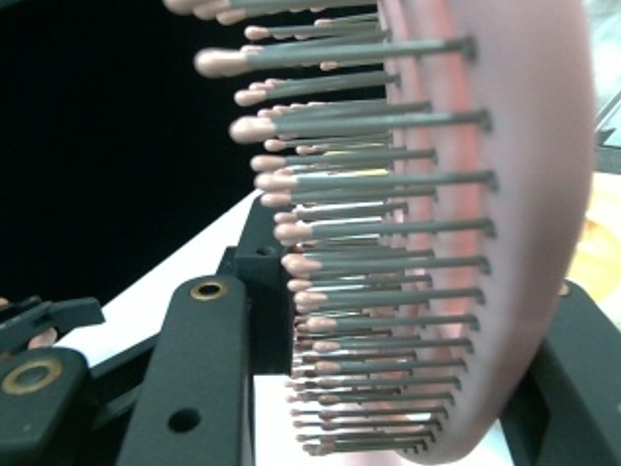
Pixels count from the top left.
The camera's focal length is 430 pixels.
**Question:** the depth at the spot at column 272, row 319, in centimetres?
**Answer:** 8.7

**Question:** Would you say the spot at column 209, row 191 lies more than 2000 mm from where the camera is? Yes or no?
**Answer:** no

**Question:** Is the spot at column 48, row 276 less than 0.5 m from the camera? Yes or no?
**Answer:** no

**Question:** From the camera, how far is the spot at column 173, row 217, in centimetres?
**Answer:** 118.1

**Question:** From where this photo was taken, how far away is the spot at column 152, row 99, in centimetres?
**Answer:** 104.1

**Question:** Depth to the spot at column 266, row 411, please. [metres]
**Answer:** 0.323

